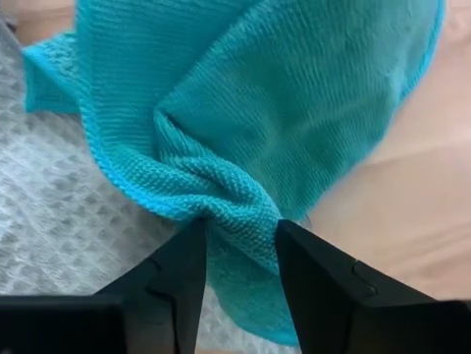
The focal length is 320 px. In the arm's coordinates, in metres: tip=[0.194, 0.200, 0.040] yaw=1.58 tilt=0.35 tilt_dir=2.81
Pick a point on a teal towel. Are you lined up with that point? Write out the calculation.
Teal towel: pixel (231, 208)
Spot straight below the gripper: (247, 235)
Gap right in the image ≈ -0.005 m
Gap up in the image ≈ 0.009 m
Image right, in the arm's axes = (cos(yaw), sin(yaw)) = (cos(1.58), sin(1.58)) = (-0.009, 1.000)
Image up, in the arm's axes = (-sin(yaw), cos(yaw)) = (-1.000, -0.009)
Move = gap right × image right + gap up × image up = -0.005 × (-0.009, 1.000) + 0.009 × (-1.000, -0.009) = (-0.009, -0.005) m
New position = tip + move = (0.194, 0.200) + (-0.009, -0.005) = (0.185, 0.195) m
Length of the move = √((-0.009)² + (-0.005)²) = 0.010 m
Lined up (within 0.02 m)? 0.010 < 0.02, so yes
